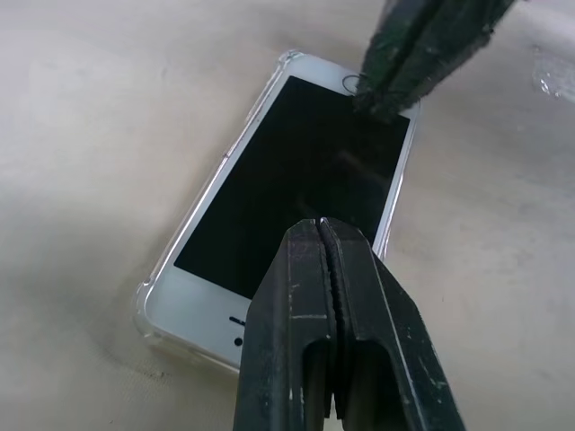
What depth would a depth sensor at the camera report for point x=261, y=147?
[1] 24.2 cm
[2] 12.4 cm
2
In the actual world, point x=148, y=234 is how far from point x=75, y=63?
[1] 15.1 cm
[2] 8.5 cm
2
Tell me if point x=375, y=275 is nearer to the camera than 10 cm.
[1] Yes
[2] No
1
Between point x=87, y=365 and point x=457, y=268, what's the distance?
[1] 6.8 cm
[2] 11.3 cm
2
